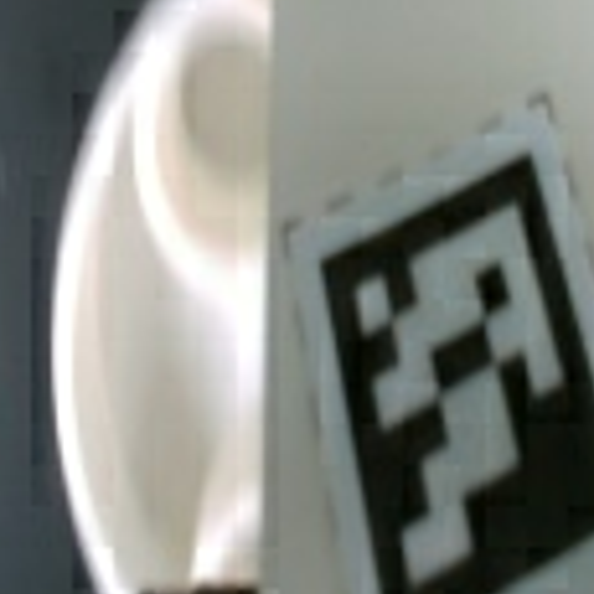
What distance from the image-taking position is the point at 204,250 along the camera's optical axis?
6.36 inches

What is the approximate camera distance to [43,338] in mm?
185

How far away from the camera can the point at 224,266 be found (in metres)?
0.17

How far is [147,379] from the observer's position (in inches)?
6.87

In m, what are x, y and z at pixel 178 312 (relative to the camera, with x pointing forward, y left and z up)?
(0.171, 0.024, -0.002)

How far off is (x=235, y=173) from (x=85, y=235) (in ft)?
0.10

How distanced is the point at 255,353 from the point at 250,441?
0.01m

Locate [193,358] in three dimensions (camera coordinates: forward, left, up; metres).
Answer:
(0.176, 0.021, -0.007)

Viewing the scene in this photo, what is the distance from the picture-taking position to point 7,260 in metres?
0.18

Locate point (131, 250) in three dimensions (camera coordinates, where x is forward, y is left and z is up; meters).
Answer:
(0.161, 0.031, 0.005)

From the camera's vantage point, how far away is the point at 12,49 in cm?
17.1

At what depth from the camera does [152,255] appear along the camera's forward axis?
161 mm

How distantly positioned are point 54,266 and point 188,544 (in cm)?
4.4

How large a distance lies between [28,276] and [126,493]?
34 millimetres

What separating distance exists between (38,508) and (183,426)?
0.04 meters

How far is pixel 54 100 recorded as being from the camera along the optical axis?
0.570ft

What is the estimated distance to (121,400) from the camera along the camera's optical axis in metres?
0.17
